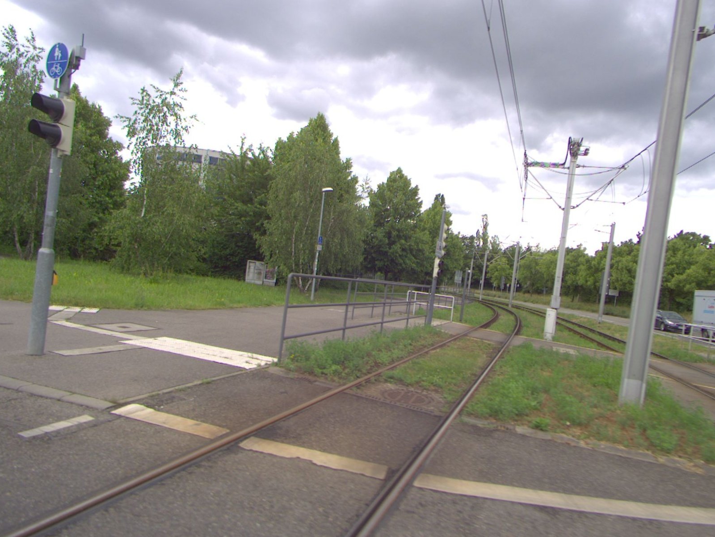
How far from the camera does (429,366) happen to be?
27.2 feet

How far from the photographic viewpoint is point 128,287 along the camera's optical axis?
1386 centimetres

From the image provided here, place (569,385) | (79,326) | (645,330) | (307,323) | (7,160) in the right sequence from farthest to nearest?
(7,160), (307,323), (79,326), (569,385), (645,330)

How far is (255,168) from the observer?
2947cm

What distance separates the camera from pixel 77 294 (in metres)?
11.0

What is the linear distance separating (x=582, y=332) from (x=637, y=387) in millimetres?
21529

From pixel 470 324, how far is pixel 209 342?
1503cm

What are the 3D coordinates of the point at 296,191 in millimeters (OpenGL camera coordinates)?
(-2827, 3451, -21011)

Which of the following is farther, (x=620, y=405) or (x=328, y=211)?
(x=328, y=211)

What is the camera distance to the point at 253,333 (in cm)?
957

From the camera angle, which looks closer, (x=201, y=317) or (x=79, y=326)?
(x=79, y=326)

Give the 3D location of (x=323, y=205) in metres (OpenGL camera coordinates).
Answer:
(-1.53, 2.78, -20.36)

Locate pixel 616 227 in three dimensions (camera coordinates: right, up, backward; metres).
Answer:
(18.43, 2.84, -30.42)

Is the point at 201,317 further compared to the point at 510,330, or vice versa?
the point at 510,330

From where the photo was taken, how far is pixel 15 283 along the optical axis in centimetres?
1264

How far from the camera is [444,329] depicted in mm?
15598

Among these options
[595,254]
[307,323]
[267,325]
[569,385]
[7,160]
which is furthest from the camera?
[595,254]

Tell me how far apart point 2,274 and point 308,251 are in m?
10.9

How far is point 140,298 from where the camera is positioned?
1157 centimetres

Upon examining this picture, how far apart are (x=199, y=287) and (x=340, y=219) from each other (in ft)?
25.3

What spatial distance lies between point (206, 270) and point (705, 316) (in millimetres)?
31456

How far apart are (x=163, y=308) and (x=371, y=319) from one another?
6.84m

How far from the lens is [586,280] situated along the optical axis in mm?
67278
